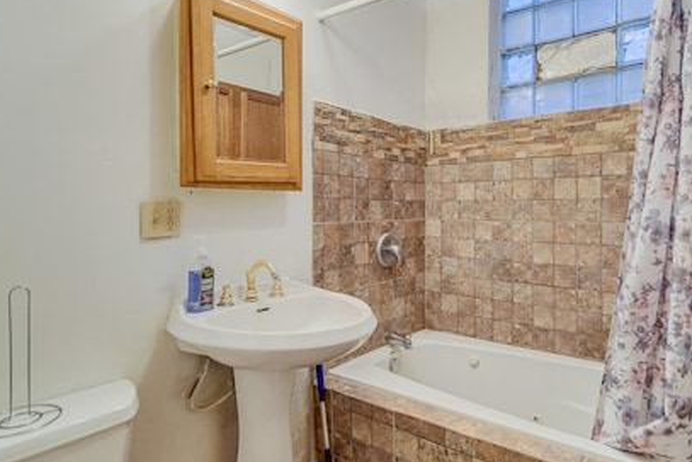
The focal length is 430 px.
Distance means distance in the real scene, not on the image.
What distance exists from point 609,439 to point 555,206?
3.43 feet

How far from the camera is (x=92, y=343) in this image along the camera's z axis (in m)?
1.23

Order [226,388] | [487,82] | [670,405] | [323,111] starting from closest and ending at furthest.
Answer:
[670,405] < [226,388] < [323,111] < [487,82]

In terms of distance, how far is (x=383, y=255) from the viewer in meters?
2.12

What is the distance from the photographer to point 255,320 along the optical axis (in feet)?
4.76

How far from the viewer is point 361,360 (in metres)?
1.97

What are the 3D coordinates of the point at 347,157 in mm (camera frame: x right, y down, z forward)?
(15, -341, 1943)

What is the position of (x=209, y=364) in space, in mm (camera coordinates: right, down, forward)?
(-431, 425, 1475)

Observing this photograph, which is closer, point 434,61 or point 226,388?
point 226,388

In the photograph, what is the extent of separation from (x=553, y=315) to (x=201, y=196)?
1633 millimetres

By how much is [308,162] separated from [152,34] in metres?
0.71

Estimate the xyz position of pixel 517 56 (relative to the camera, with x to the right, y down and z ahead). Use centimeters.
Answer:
(95, -97, 225)

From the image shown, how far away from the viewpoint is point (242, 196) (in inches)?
61.7

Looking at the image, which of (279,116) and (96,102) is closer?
(96,102)

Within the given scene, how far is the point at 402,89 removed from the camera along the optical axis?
2259 millimetres

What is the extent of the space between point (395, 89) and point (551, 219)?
1.03m

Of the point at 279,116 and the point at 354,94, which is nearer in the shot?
the point at 279,116

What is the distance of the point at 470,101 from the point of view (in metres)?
2.29

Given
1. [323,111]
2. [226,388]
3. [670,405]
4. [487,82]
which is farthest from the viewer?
[487,82]

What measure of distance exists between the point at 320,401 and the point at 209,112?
1.13m

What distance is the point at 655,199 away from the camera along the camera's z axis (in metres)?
1.14

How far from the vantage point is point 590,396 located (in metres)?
1.81

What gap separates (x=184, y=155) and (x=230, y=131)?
18 cm
